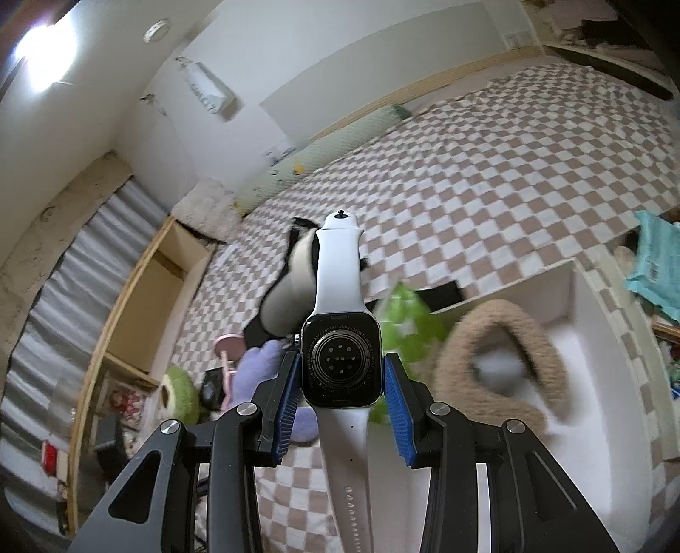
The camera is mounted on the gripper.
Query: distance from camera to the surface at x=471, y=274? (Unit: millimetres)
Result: 389 mm
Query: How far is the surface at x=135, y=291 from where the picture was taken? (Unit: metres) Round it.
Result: 0.96 m
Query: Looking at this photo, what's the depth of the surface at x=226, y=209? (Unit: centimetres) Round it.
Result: 114 cm
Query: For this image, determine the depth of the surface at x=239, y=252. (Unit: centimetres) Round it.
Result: 100 cm
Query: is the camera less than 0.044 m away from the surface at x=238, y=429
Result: no
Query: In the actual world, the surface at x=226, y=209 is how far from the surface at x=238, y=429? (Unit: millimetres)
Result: 1283 mm
